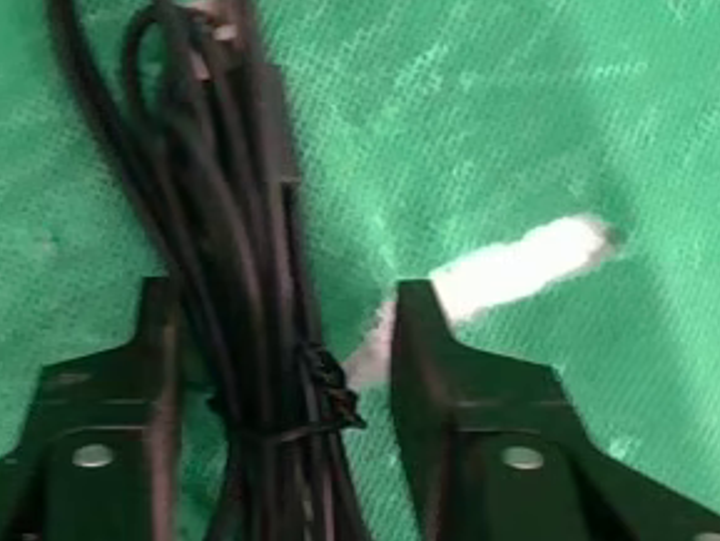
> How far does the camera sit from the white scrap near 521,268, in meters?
approx. 0.18 m
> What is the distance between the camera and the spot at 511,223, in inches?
approx. 7 in
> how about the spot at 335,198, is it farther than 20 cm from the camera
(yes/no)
no
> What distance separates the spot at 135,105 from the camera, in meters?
approx. 0.16 m
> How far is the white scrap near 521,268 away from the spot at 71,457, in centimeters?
approx. 8 cm
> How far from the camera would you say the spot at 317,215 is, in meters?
approx. 0.17 m
